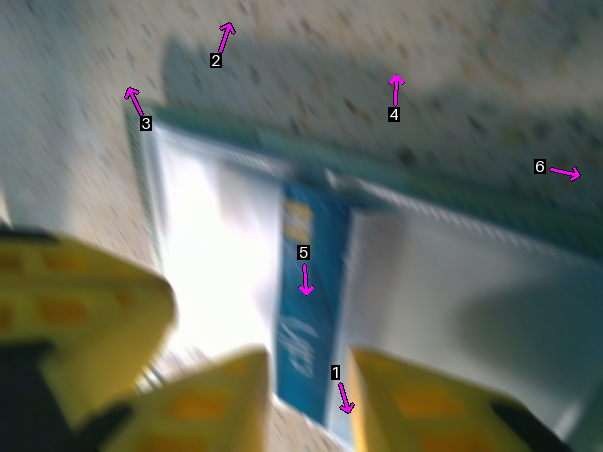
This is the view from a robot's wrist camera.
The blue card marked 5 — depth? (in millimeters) ~104 mm
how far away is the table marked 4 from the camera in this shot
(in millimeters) ~75 mm
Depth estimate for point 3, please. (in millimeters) ~134 mm
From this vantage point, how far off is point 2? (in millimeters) ~95 mm
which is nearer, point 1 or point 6 point 6
